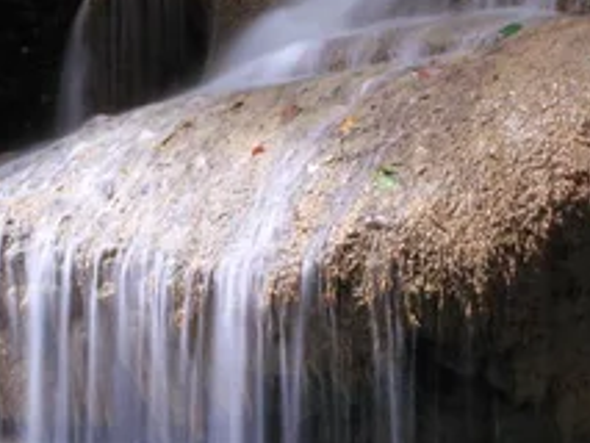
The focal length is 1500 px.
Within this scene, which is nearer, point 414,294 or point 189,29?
point 414,294

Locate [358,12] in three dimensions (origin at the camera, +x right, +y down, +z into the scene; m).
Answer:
(0.38, -1.26, 9.04)

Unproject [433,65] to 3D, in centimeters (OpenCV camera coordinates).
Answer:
(63, -71, 685)

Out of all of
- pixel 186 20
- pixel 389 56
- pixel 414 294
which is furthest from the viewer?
pixel 186 20

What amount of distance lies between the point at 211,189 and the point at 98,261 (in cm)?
59

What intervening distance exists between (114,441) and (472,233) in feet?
6.16

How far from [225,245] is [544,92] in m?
1.45

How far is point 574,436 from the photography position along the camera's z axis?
609 centimetres

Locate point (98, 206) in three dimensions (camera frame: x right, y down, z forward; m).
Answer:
(-0.91, -0.07, 6.88)

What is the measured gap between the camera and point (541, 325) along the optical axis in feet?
19.5

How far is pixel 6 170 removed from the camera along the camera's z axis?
26.7 feet

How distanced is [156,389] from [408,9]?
3.47m

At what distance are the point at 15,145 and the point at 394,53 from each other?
4688 millimetres

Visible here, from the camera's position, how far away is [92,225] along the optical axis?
6.73 m

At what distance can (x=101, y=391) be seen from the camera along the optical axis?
21.4 feet

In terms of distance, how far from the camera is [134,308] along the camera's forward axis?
21.2 ft

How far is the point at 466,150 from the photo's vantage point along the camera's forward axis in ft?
19.7

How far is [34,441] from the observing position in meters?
6.64

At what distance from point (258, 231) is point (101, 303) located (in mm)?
793

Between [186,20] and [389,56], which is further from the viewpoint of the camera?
[186,20]

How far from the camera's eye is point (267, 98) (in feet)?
23.9

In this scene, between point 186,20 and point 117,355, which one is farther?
point 186,20

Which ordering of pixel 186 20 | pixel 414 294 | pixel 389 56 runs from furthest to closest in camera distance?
pixel 186 20
pixel 389 56
pixel 414 294
